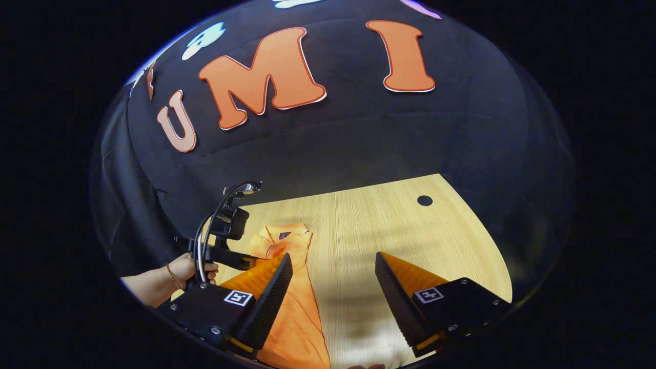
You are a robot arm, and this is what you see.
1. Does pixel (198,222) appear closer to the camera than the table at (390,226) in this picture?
no
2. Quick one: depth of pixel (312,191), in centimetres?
65.3cm
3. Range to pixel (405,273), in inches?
3.9in
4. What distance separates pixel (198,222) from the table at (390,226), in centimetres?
112.2cm
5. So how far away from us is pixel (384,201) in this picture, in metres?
0.543m
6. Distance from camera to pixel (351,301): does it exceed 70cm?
no
